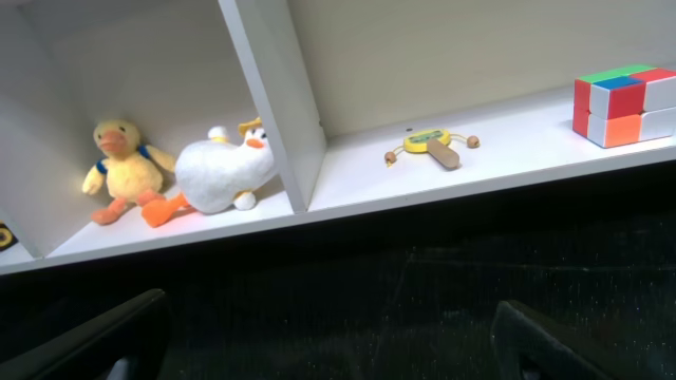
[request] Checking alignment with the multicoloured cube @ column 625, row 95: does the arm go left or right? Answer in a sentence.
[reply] The multicoloured cube @ column 625, row 95 is positioned to the gripper's right.
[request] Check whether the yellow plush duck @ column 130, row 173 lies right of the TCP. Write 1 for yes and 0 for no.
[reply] 0
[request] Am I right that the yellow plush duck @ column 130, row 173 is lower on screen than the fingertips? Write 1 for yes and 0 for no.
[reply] 0.
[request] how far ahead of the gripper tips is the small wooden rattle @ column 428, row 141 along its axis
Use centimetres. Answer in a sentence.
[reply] Depth-wise, along the approach, the small wooden rattle @ column 428, row 141 lies in front of the fingers by 27.8 centimetres.
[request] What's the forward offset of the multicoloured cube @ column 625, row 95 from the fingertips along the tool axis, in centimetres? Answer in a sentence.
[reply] Measured along the approach axis, the fingertips are short of the multicoloured cube @ column 625, row 95 by 19.8 centimetres.
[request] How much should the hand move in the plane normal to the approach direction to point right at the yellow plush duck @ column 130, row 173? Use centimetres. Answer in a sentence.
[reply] Aligning the claw with the yellow plush duck @ column 130, row 173 in the gripper's own frame takes 26.2 centimetres to the left and 10.7 centimetres down.
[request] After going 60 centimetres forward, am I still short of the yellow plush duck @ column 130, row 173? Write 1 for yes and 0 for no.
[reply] 0
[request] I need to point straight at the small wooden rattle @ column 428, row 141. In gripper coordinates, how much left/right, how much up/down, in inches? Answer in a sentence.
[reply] To line the gripper up with the small wooden rattle @ column 428, row 141 in its own frame, it should move 3.6 inches to the right and 2.1 inches down.
